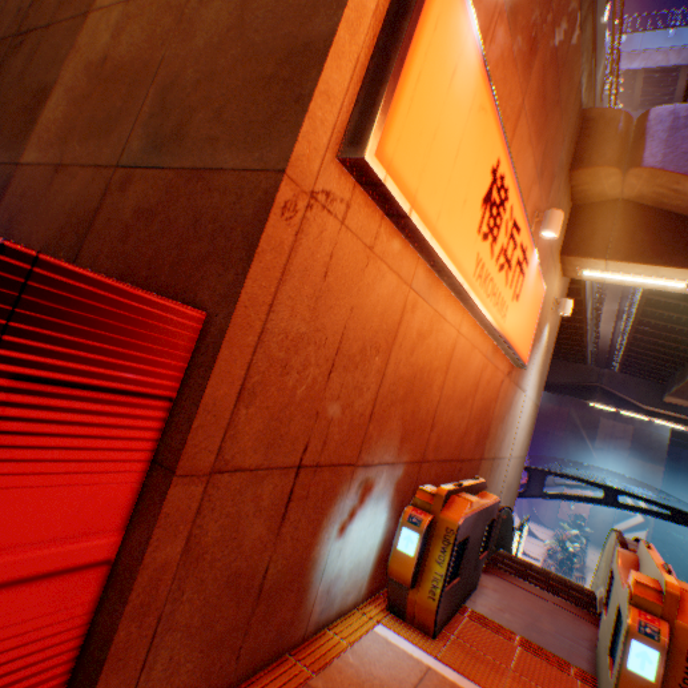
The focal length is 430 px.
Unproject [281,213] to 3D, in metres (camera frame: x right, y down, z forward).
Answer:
(-0.31, -0.66, 2.11)

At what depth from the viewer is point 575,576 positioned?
2708 centimetres

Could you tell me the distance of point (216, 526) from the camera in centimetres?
226

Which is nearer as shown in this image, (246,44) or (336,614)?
(246,44)

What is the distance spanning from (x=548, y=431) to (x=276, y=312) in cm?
4950

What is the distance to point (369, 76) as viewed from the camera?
2.34m

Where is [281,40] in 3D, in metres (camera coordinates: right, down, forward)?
(-0.35, -1.73, 2.33)

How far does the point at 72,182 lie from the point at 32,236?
0.50 metres

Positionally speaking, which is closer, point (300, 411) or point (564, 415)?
point (300, 411)

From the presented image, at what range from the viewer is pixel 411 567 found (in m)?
3.79

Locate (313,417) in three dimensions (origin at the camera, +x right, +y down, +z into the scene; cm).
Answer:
(-18, 45, 276)

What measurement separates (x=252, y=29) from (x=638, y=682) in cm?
489

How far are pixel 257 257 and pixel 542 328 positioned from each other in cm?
945

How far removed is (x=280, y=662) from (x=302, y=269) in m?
2.62

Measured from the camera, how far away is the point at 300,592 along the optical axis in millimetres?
3120

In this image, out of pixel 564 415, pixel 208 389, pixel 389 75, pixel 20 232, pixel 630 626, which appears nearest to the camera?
pixel 208 389

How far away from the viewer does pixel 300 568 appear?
3.04 m

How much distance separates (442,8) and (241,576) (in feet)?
12.0

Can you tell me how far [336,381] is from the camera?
9.44ft

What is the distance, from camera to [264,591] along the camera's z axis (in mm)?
2749

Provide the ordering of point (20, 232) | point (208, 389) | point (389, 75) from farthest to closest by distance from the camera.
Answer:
point (20, 232), point (389, 75), point (208, 389)

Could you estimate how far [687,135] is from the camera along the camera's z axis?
7.63 meters

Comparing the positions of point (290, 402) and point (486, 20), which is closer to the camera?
point (290, 402)
